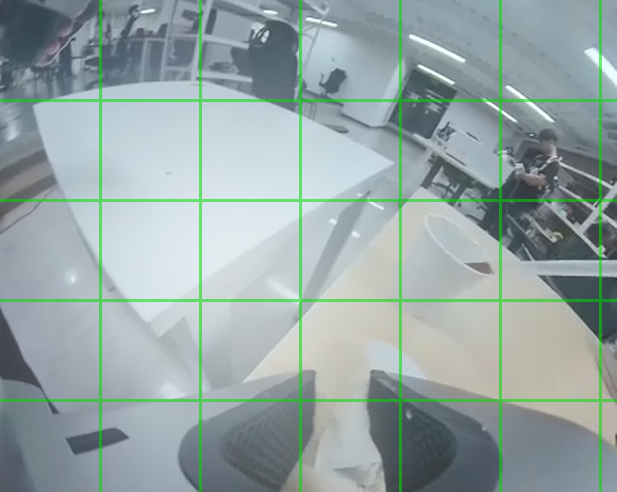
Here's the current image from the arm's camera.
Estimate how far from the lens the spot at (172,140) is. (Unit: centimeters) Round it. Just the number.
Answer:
28
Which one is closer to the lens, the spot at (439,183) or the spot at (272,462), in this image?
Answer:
spot at (272,462)
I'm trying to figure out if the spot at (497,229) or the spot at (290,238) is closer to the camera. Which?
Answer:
spot at (290,238)
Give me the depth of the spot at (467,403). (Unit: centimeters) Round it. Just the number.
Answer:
5
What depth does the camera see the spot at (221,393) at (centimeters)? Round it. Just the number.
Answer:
7
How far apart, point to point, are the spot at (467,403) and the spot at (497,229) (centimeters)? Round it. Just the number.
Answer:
269
